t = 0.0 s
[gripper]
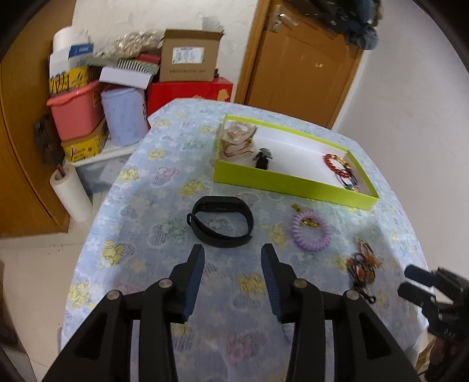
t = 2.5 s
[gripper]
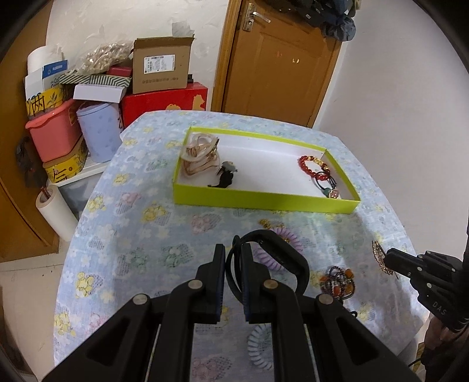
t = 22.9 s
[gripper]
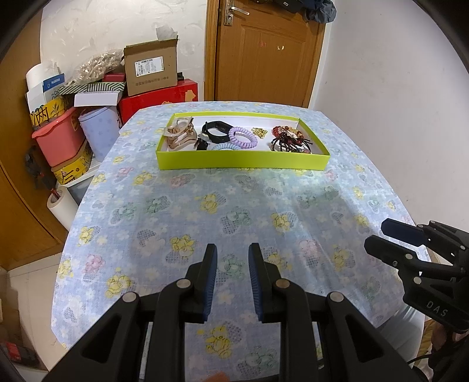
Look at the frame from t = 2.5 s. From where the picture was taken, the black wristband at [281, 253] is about 125 mm away.
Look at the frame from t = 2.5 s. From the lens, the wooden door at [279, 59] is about 801 mm away.
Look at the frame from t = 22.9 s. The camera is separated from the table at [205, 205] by 219 mm.
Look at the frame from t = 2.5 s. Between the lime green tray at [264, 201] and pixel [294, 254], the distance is 102 mm.
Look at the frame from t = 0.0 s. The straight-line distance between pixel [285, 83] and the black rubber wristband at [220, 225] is 1080 mm.
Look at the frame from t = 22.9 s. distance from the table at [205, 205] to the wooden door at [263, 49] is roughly 1135 mm
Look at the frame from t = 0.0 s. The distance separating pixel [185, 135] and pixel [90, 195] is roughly 788 mm.
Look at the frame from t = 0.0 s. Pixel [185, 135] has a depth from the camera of 291 mm.
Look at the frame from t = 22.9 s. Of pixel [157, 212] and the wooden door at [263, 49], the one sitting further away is the wooden door at [263, 49].
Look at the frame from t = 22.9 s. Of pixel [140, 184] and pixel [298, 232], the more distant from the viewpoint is pixel [140, 184].
